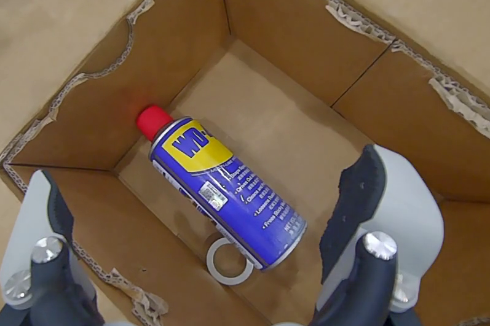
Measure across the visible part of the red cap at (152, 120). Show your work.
Real span: about 3.1 cm
Edge pixels: (142, 131), (163, 110)
Apparent span = sqrt((163 - 142)^2 + (131 - 110)^2) = 30 px
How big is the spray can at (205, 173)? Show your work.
Real span: about 19.8 cm
Edge pixels: (143, 111), (288, 255)
Apparent span = sqrt((288 - 143)^2 + (255 - 111)^2) = 204 px
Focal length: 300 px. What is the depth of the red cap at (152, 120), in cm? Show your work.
Depth = focal length * real span / apparent span = 300 * 3.1 / 30 = 31.0 cm
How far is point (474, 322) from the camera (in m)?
0.165
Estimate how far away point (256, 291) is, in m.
0.312
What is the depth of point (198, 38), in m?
0.294
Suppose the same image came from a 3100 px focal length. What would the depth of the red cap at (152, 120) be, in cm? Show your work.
Depth = focal length * real span / apparent span = 3100 * 3.1 / 30 = 320.3 cm
